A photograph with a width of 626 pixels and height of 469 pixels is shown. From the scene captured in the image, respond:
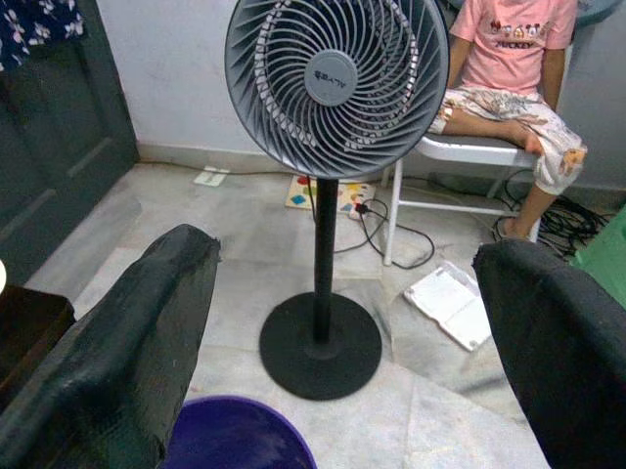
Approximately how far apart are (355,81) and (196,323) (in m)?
0.429

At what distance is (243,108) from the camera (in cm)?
50.5

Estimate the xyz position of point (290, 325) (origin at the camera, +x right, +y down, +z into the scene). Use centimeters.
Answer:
(-5.7, 24.1, 98.0)

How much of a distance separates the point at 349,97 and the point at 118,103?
1.161 meters

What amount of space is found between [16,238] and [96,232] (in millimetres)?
221

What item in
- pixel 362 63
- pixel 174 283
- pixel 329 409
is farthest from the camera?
pixel 329 409

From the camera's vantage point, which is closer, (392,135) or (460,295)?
(392,135)

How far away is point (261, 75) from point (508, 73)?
77.8cm

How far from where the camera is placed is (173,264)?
7.6cm

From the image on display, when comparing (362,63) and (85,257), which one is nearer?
(362,63)

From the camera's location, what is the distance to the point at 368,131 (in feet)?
1.635

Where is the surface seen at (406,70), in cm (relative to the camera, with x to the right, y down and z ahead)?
(10.8, -18.5, 46.1)

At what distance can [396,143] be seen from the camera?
49.6cm

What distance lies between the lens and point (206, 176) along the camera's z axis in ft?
4.709

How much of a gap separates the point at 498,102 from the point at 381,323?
63.5cm

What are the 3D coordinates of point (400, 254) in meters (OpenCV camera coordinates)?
(0.261, 0.077, 1.189)

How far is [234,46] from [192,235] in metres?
0.439

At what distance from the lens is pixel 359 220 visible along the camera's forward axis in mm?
1292

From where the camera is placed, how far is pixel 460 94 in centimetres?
100.6

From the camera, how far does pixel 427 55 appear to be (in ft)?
1.471

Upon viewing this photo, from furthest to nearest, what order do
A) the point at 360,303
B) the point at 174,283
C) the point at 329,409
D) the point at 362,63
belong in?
the point at 360,303 → the point at 329,409 → the point at 362,63 → the point at 174,283

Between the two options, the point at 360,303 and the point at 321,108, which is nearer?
the point at 321,108

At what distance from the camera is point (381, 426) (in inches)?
32.54
